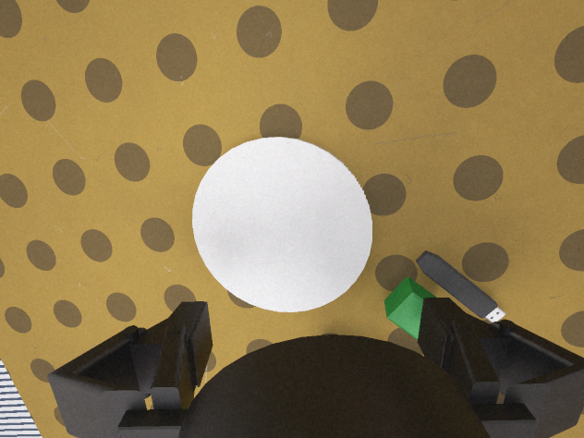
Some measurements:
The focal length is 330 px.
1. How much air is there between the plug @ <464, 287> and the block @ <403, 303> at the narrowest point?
0.6 cm
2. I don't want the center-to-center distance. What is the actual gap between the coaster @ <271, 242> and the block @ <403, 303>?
1.9 cm
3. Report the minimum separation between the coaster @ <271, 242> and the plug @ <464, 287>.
2.2 cm
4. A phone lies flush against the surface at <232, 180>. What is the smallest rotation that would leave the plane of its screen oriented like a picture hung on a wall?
90°
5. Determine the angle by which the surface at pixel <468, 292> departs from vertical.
89°
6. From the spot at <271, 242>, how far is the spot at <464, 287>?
9.5 cm
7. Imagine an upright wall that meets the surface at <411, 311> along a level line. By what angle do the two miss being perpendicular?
0°
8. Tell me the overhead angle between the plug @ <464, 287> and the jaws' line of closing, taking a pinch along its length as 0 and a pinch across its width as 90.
38°
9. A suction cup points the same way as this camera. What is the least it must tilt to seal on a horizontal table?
20°
